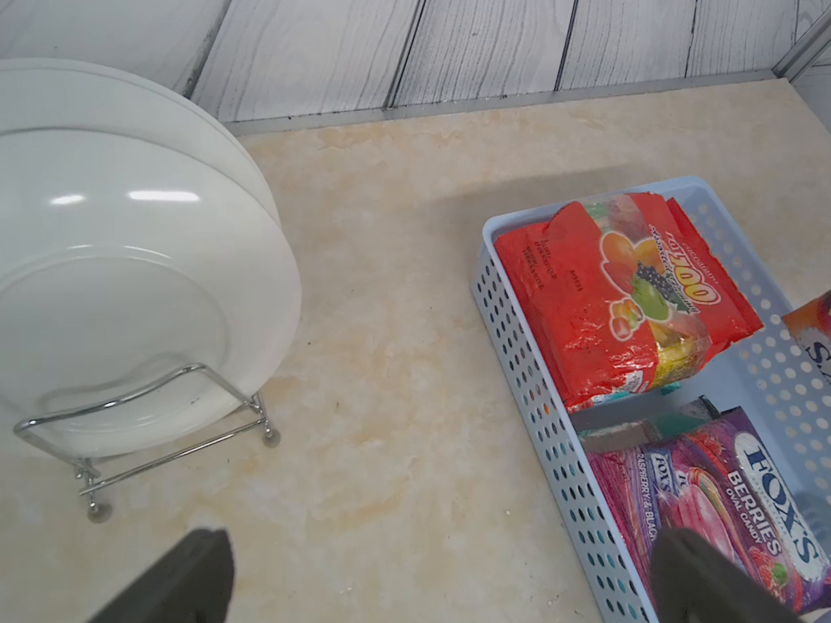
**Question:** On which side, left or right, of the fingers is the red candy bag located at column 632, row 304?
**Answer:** right

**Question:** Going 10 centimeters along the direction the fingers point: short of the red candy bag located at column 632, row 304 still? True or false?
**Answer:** true

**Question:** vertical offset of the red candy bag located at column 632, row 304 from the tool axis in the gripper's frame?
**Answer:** down: 7.2 centimeters

